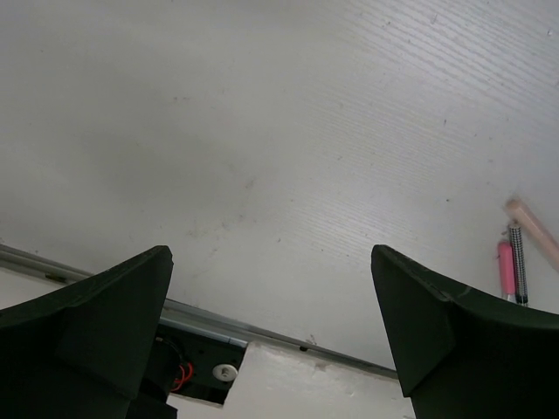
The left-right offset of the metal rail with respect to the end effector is 11 cm to the left.
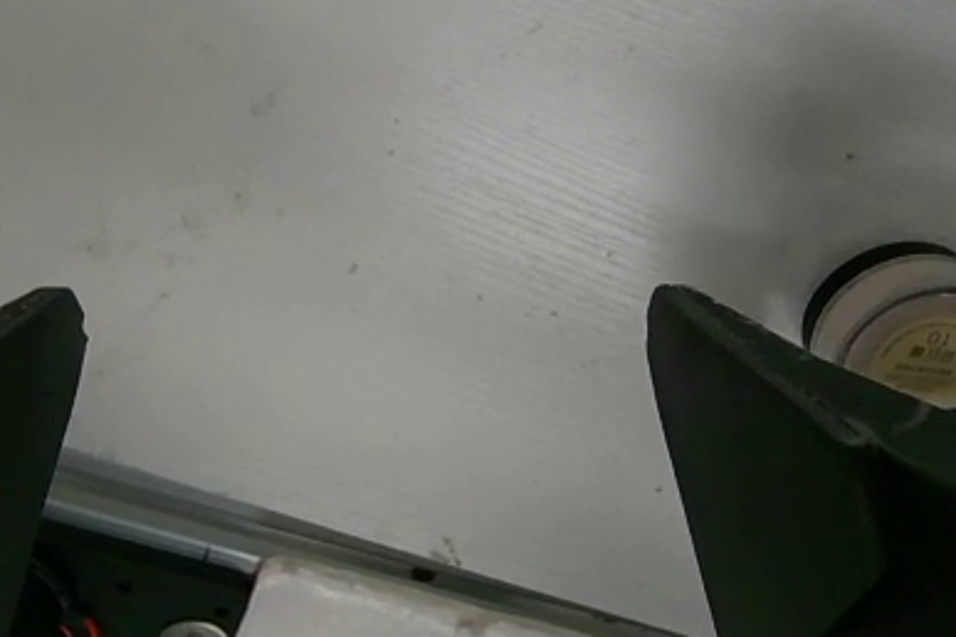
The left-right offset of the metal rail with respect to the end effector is 10 cm to the left.
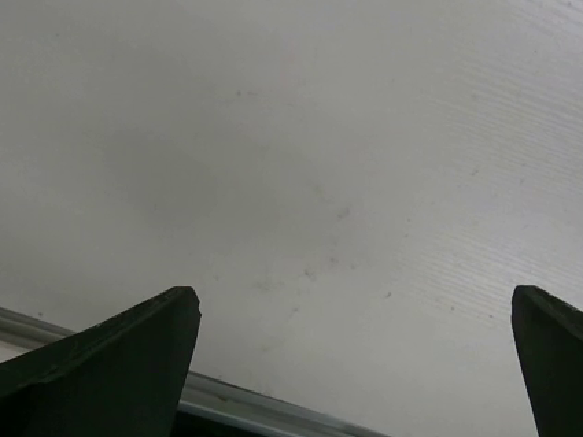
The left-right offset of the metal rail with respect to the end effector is 11 cm to the left.
